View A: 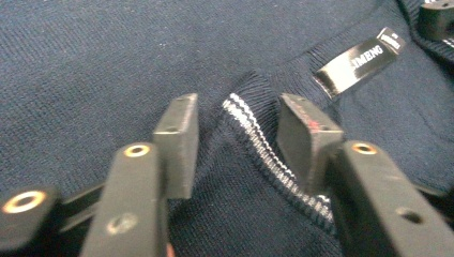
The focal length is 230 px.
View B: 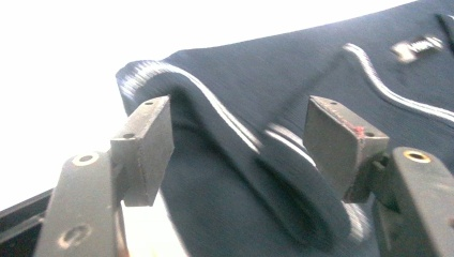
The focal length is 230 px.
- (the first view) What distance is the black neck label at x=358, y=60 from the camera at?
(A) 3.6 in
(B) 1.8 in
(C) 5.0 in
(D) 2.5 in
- C
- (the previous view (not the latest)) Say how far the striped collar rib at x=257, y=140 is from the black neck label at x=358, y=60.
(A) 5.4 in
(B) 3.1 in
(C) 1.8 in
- B
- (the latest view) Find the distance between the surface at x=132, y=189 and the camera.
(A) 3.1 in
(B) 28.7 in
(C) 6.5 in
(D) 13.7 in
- A
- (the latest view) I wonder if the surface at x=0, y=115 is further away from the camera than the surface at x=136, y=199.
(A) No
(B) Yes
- B
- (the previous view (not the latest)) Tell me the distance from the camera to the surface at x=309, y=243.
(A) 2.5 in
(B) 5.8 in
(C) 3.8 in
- C
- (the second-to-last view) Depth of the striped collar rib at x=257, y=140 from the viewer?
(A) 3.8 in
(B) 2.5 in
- A
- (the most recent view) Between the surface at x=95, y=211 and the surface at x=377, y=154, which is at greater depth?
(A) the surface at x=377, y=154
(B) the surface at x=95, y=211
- A
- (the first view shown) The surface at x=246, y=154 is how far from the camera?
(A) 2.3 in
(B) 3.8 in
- B
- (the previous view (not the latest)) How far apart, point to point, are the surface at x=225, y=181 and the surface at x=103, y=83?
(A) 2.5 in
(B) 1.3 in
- A
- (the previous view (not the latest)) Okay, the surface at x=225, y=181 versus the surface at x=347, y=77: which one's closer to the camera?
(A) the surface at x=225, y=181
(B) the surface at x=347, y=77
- A
